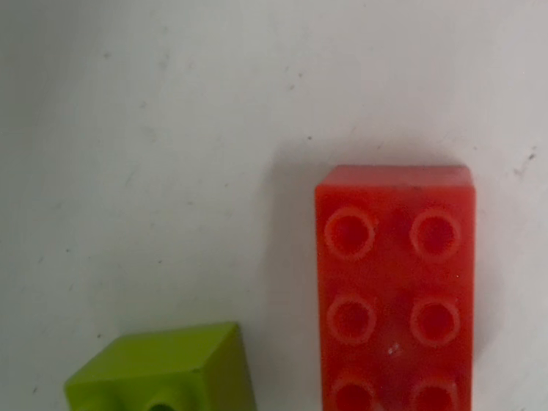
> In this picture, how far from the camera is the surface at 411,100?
About 106 mm.
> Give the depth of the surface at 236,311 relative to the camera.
About 133 mm.
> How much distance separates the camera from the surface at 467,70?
About 100 mm.
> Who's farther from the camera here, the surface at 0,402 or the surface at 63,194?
The surface at 0,402.
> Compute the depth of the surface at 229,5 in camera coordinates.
About 114 mm.
